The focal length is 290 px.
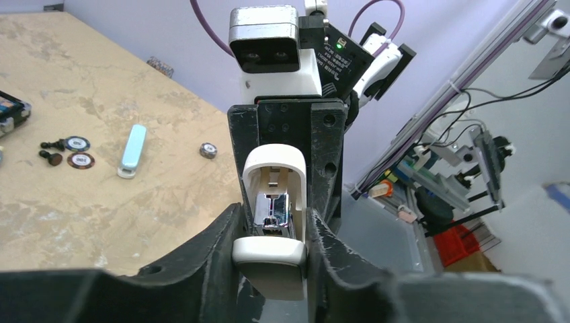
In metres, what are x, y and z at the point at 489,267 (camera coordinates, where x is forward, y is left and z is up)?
(2.284, -1.596, -0.826)

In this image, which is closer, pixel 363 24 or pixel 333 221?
pixel 333 221

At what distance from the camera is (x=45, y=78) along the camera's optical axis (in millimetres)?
594

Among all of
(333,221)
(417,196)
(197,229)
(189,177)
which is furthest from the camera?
(417,196)

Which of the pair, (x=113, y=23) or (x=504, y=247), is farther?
(x=504, y=247)

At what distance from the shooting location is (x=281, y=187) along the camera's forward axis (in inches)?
5.27

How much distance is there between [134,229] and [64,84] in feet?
1.270

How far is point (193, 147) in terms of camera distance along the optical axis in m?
0.691

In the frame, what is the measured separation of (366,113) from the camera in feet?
2.729

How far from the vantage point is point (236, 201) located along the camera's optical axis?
0.641 m

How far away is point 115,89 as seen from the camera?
2.256 feet

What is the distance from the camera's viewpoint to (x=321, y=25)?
17.6 cm

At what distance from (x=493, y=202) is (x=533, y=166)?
2312 mm

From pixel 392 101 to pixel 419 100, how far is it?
0.236 ft

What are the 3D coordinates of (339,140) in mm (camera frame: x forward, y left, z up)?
(191, -33, 15)

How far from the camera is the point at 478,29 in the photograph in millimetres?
688

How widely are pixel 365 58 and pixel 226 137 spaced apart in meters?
0.591

